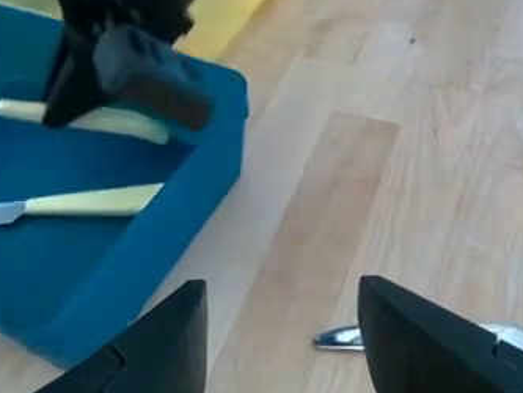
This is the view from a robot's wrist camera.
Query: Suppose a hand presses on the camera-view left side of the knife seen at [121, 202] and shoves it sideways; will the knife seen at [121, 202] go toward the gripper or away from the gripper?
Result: toward the gripper
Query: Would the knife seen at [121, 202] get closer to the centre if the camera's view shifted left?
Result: yes
